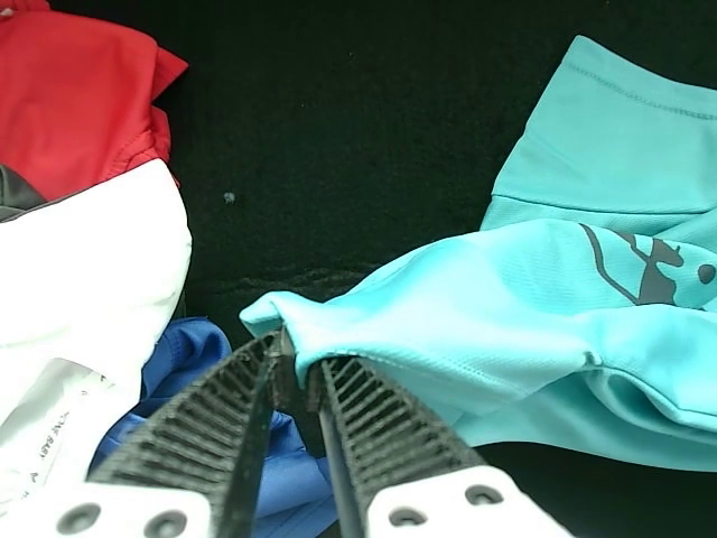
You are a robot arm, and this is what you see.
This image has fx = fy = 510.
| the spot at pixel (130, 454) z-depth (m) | 0.083 |
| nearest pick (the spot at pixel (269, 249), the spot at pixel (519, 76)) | spot at pixel (519, 76) |
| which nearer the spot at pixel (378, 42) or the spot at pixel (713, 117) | spot at pixel (713, 117) |
